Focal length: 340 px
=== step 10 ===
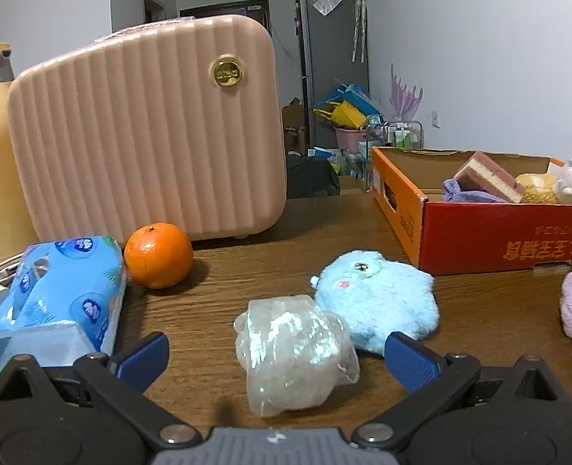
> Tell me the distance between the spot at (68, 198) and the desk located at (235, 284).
20.7 cm
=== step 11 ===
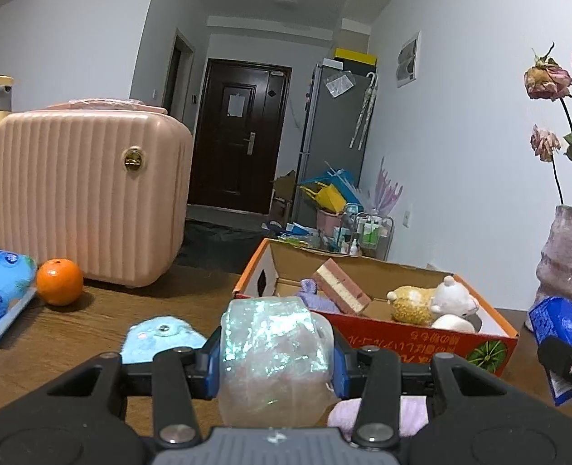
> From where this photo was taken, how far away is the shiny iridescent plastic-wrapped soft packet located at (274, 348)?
11.5 cm
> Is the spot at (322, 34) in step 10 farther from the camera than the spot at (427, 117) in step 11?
Yes
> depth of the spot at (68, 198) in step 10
30.8 cm
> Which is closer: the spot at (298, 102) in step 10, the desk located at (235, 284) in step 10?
The desk located at (235, 284) in step 10
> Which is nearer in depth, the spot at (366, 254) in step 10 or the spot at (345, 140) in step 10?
The spot at (366, 254) in step 10
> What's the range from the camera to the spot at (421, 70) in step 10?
170.8 cm
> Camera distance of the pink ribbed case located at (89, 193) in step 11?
37.7 cm
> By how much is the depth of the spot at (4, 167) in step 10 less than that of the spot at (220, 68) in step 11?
402.3 cm
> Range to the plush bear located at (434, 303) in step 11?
39.9 cm
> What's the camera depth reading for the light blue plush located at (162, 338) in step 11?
27.9 cm
